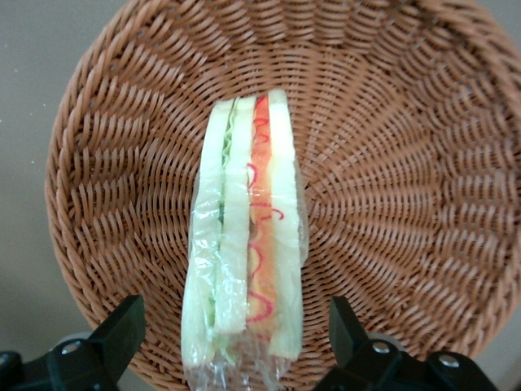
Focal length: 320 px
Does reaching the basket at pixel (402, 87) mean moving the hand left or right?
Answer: right
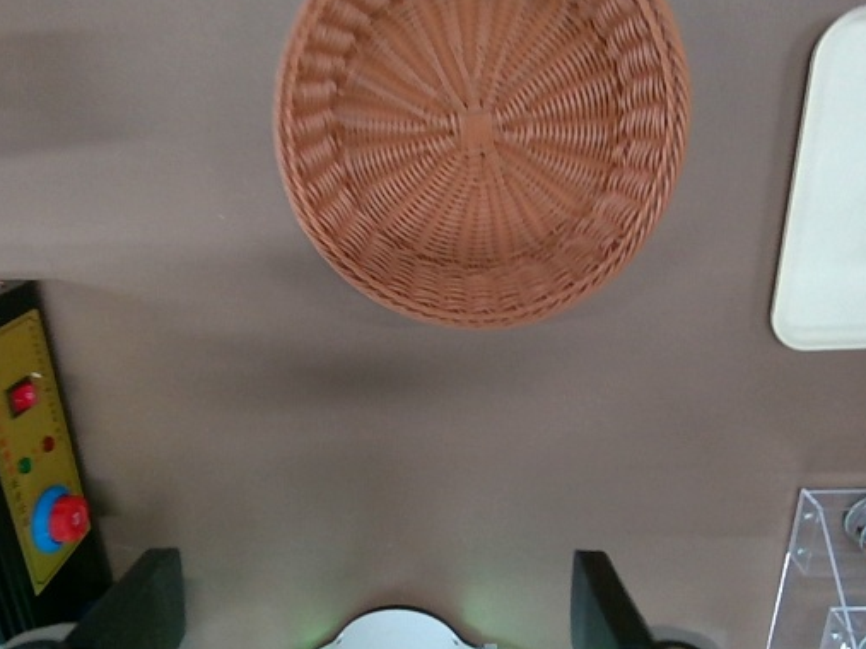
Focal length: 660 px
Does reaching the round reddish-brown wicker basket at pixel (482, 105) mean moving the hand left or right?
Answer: right
